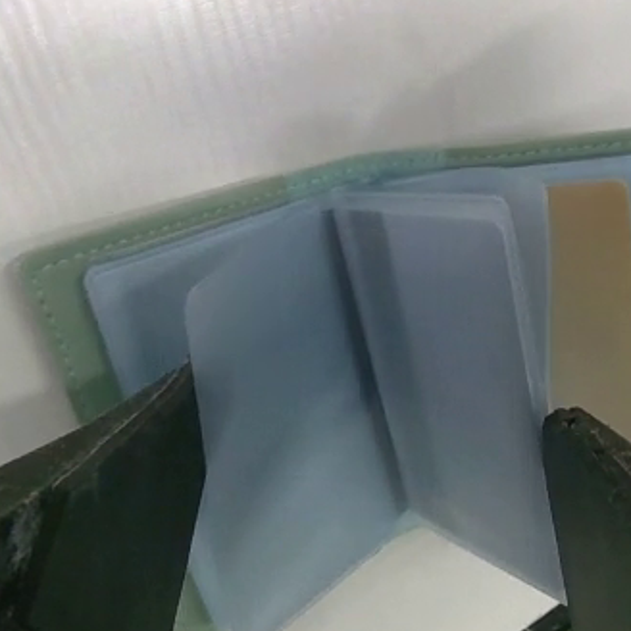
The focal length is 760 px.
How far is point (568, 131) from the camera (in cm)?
20.5
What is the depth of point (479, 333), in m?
0.151
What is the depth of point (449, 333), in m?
0.158
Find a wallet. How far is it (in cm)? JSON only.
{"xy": [381, 320], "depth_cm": 17.4}
